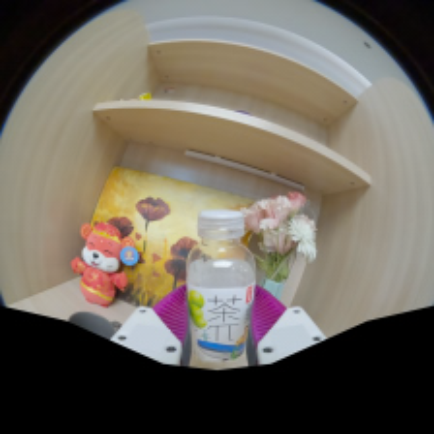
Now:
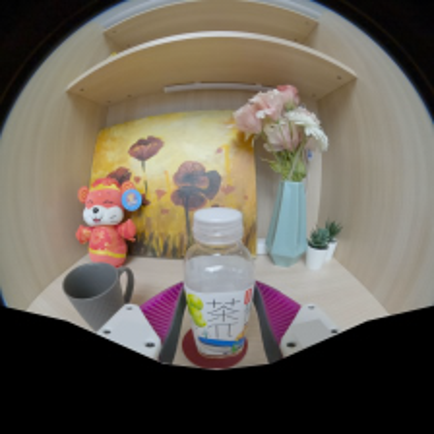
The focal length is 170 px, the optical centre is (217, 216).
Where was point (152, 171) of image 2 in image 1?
[153, 234]
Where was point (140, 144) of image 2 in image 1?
[148, 202]
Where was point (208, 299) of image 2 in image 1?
moved
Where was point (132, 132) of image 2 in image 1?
[144, 186]
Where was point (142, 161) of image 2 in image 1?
[146, 221]
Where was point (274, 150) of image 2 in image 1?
[266, 250]
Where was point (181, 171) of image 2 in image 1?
[179, 244]
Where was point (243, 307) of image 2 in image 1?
moved
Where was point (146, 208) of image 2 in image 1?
[140, 265]
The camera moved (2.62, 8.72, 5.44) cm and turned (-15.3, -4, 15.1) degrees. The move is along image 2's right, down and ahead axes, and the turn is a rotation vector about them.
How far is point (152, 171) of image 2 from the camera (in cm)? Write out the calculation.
Same point in image 1: (153, 234)
Lens distortion: too large to triangulate
Depth by eye: about 41.0 cm
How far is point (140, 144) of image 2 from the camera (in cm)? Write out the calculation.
Same point in image 1: (148, 202)
Lens distortion: too large to triangulate
Depth by eye: about 40.9 cm
